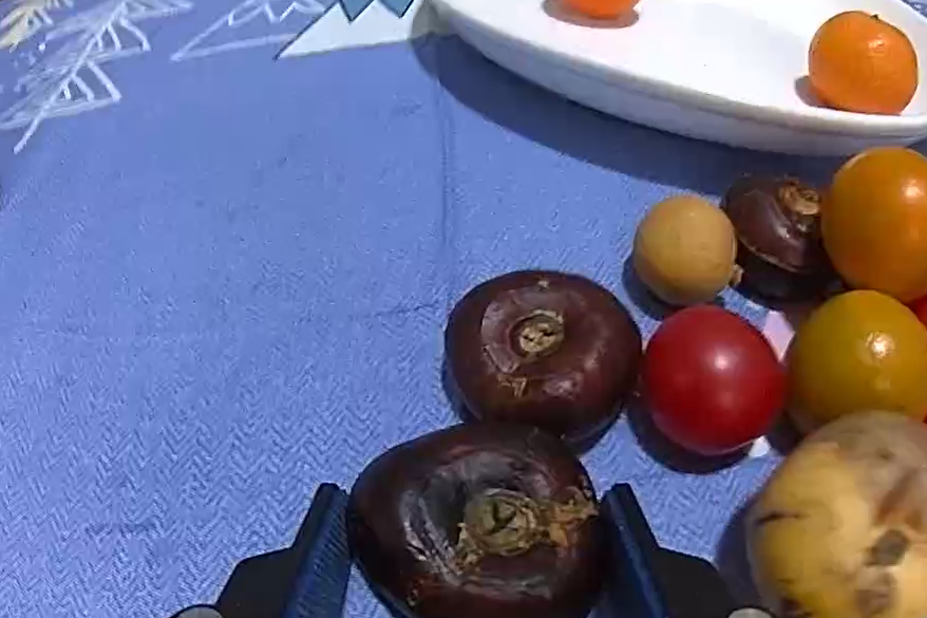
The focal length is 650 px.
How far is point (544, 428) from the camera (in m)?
0.129
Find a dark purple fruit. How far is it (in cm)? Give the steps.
Location: (473, 529)
Edges: (361, 571), (597, 518)
Size in the image = √((597 − 361)² + (571 − 518)²) = 242 px
Physical size ≈ 4.1 cm
Depth = focal length × physical size ÷ size in the image = 650 × 4.1 ÷ 242 = 11.0 cm
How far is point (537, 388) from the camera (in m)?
0.129
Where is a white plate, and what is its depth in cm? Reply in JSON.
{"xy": [707, 61], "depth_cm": 24.6}
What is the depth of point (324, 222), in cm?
18.8
